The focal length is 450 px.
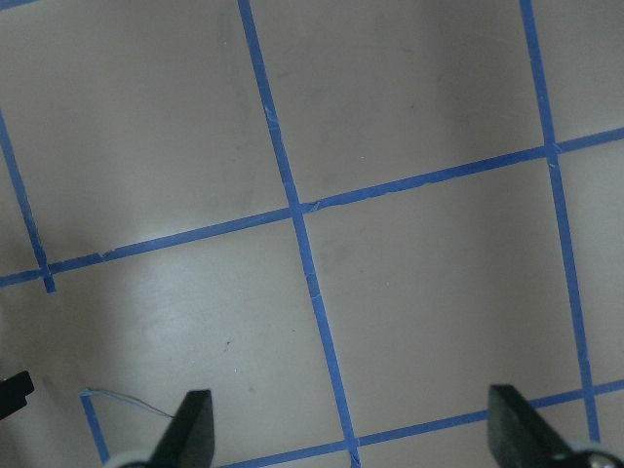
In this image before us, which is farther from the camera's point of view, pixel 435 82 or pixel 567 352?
pixel 567 352

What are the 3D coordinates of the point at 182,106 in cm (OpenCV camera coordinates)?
(-11.8, -11.5, 40.8)

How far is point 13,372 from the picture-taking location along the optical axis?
0.446 m

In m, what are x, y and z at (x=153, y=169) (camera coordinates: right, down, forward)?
(-0.147, -0.060, 0.417)

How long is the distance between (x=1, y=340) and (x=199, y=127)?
0.287m

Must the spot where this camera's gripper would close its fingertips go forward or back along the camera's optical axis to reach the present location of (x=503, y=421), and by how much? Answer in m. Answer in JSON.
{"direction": "back", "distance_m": 0.027}

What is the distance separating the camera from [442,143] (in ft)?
1.350

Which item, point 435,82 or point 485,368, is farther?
point 485,368

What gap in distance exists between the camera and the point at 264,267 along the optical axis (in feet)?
1.408

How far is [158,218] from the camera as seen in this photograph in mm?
423

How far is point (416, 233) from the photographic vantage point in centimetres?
42.3

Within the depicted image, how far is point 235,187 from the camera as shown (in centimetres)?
41.8

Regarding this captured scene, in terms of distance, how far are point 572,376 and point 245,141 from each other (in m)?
0.389

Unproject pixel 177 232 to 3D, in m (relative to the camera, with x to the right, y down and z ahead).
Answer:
(-0.127, -0.001, 0.425)

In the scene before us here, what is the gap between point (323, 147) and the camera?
1.354ft

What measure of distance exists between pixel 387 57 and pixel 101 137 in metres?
0.268

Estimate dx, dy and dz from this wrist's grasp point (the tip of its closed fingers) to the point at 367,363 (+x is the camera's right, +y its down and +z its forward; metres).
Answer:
(0.040, 0.068, 0.282)

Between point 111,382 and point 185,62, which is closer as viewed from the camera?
point 185,62

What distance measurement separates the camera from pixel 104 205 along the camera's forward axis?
422 mm

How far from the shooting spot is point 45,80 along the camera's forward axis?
0.406 m

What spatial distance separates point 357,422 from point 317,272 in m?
0.158

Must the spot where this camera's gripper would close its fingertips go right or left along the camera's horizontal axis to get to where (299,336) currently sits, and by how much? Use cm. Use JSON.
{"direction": "left", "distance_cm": 2.6}

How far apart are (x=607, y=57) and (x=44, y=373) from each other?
60.6cm

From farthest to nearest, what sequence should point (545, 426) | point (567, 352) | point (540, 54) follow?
1. point (567, 352)
2. point (540, 54)
3. point (545, 426)

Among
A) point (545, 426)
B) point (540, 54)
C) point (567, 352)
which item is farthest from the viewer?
point (567, 352)

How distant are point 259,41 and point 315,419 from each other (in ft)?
1.187

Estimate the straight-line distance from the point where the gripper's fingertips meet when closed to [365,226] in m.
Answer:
0.273
